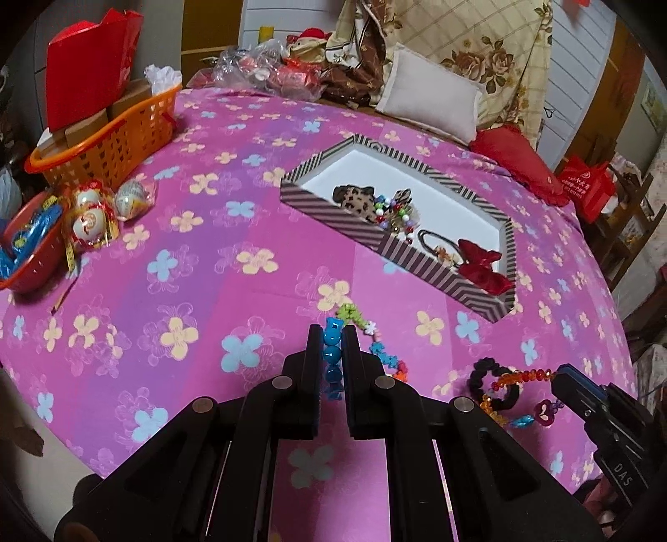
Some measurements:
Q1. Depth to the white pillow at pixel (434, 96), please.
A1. 29.0 in.

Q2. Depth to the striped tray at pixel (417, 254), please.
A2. 10.6 in.

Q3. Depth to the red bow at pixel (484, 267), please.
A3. 11.7 in.

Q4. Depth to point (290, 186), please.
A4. 11.8 in.

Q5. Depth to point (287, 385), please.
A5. 3.1 in.

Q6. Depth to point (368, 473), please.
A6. 6.3 in.

